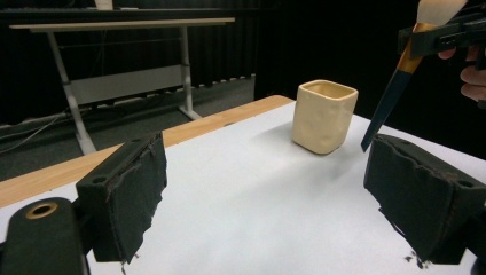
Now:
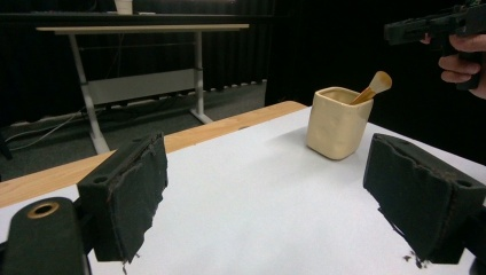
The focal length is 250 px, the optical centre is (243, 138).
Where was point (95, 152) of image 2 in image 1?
[82, 154]
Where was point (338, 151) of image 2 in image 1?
[324, 146]
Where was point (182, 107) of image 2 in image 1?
[171, 104]
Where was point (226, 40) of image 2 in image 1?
[213, 35]
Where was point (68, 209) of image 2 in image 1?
on the gripper
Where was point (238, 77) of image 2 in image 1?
[227, 72]
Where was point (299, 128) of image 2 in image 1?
[285, 123]
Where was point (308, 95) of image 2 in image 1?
[295, 89]
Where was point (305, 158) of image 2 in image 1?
[291, 154]
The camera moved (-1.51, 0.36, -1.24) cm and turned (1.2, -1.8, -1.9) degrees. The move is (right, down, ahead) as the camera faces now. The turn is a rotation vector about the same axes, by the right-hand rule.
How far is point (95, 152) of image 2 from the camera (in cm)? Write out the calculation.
In image 1: (82, 154)
Lens distortion: small
With the camera's turn undone = (82, 154) rotated by (-1.2, 1.8, 1.9) degrees = (92, 154)
Disparity in x = 92 - 95 = -3 px, too small to triangulate
Depth ≈ 155.0 cm
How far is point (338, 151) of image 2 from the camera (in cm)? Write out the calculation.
In image 1: (324, 146)
Lens distortion: small
With the camera's turn undone = (324, 146) rotated by (-1.2, 1.8, 1.9) degrees = (332, 154)
Disparity in x = 332 - 338 = -6 px, too small to triangulate
Depth ≈ 44.0 cm
